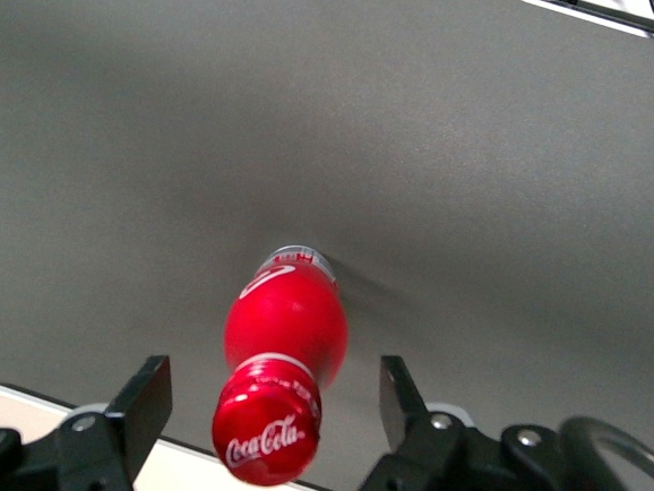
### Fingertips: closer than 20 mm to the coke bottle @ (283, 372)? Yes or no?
No.

